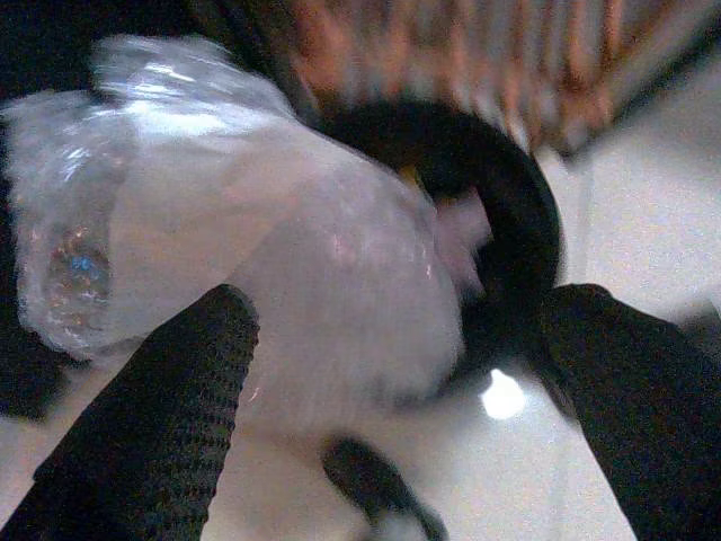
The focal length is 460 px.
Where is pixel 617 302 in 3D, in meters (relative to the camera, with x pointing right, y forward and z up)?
(0.048, 0.087, -0.007)

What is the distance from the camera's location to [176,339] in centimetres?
7.8

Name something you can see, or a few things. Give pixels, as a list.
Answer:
- crumpled clear plastic wrapper (237, 248)

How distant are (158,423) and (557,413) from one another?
22.37 inches

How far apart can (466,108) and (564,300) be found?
1.044ft

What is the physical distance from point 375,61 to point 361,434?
412 mm

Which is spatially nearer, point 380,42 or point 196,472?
point 196,472

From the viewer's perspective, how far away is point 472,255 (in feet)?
1.45

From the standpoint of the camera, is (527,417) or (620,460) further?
(527,417)

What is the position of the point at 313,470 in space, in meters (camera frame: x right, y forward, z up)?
(-0.062, 0.547, -0.246)

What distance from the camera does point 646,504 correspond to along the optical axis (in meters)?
0.06

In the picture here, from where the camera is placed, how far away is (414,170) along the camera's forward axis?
1.520 feet

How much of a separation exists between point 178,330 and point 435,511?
0.54 metres

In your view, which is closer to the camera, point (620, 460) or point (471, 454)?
point (620, 460)

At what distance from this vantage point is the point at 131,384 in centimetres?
6.8

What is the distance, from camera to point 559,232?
0.34 meters

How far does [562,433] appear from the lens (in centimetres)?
54.1

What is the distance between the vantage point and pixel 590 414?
81mm
